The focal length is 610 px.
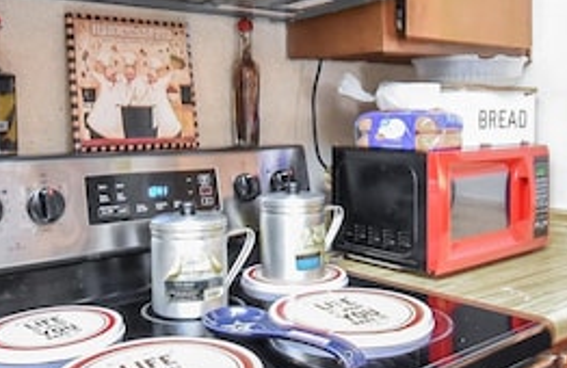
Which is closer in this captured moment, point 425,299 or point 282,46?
point 425,299

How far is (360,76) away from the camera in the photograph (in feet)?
4.99

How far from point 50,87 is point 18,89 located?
0.06 m

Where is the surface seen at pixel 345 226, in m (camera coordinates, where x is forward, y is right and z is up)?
(1.27, 0.12, -0.08)

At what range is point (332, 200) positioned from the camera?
1317mm

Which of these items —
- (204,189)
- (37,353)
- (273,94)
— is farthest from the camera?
(273,94)

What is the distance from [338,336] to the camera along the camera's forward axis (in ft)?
2.60

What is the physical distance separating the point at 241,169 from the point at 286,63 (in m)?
0.33

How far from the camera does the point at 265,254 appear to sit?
105cm

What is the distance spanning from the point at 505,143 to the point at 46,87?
91 cm

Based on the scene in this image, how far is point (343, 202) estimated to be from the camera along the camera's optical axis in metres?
1.27

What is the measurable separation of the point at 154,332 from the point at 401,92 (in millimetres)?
647

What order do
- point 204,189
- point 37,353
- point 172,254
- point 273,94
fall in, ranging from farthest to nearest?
1. point 273,94
2. point 204,189
3. point 172,254
4. point 37,353

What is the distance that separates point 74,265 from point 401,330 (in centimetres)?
52

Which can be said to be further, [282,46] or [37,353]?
[282,46]

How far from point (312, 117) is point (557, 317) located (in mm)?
699

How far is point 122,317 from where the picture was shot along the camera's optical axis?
2.95 feet

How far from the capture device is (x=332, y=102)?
1463 mm

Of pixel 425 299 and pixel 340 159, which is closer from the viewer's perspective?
pixel 425 299

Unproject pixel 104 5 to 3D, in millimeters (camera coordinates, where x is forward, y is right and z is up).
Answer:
(1092, -329, 329)

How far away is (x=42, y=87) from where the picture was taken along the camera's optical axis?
1033 mm

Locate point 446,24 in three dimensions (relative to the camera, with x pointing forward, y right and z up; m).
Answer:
(1.18, 0.31, 0.31)

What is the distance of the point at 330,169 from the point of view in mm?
1405
